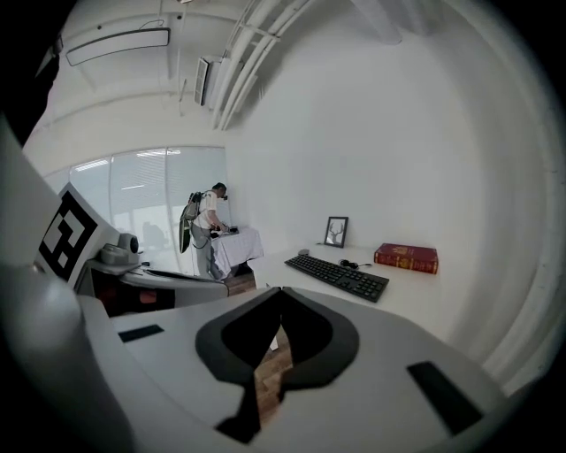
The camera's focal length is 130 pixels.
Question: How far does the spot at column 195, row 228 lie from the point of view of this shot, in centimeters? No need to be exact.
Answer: 170 cm.

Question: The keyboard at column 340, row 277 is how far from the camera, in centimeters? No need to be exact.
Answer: 44 cm.

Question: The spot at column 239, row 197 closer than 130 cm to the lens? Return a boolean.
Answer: False

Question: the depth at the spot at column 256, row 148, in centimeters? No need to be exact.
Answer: 173 cm.

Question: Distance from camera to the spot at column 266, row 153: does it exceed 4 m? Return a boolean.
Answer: False

